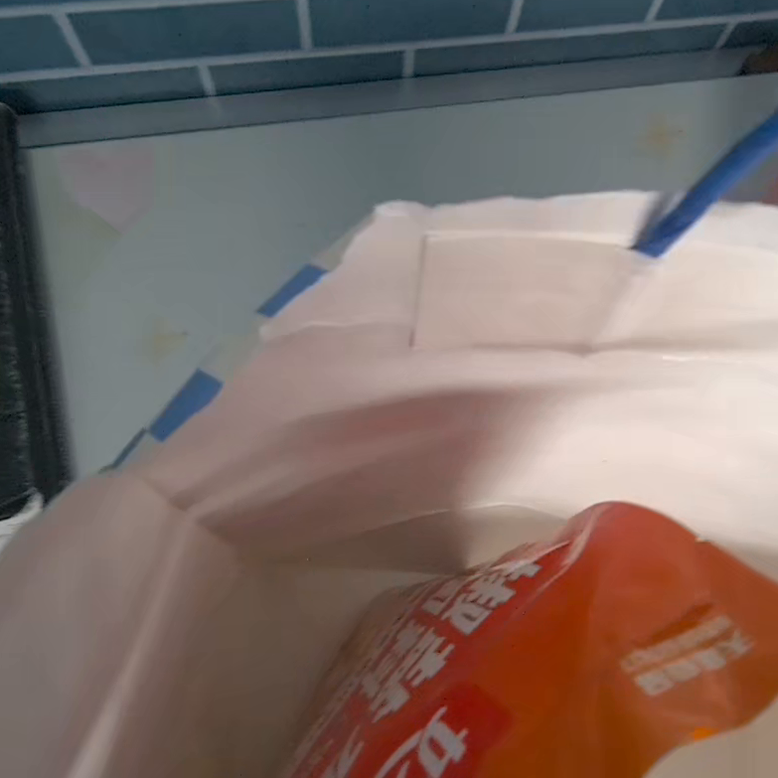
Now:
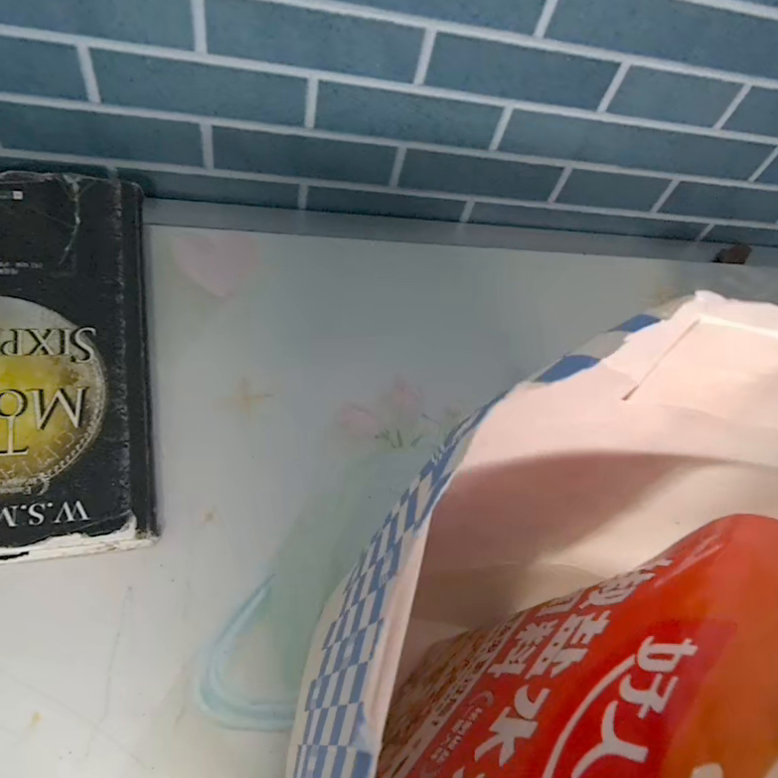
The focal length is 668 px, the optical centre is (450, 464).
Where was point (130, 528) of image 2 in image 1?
[35, 507]
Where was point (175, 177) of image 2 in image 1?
[53, 84]
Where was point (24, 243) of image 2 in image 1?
out of view
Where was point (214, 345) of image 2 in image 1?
[119, 283]
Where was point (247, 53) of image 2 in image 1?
out of view
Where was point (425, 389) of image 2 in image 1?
hidden
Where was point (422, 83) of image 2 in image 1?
out of view
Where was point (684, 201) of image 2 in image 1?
out of view
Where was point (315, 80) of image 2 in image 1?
out of view
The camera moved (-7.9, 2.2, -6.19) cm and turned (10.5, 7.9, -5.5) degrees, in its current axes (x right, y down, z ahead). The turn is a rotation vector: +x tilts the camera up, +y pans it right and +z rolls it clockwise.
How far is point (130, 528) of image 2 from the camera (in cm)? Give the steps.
Match in image 1: (35, 507)
Lens distortion: small
With the camera's turn undone = (35, 507) rotated by (-10.5, -7.9, 5.5) degrees = (-128, 593)
Shift in x = -128 - 130 = -258 px
Pixels from centre = -128 - 450 = -578 px
Depth = (focal length * move right - pixels from centre * move ahead) / shift = (668 * (-7.9) - (-578) * (-6.19)) / (-258) = (-5277.2 - 3577.82) / (-258) = -8855.02 / (-258) = 34.3 cm
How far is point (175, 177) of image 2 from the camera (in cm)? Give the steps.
Match in image 1: (53, 84)
Lens distortion: small, but non-square pixels can throw off triangulation
Estimated depth ≈ 44.0 cm
